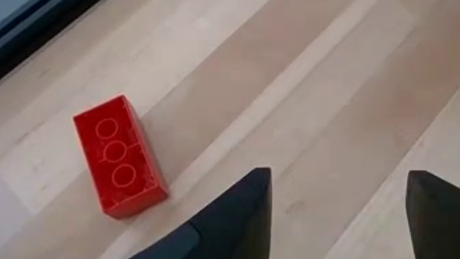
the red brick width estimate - 3 cm.
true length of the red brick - 7 cm.
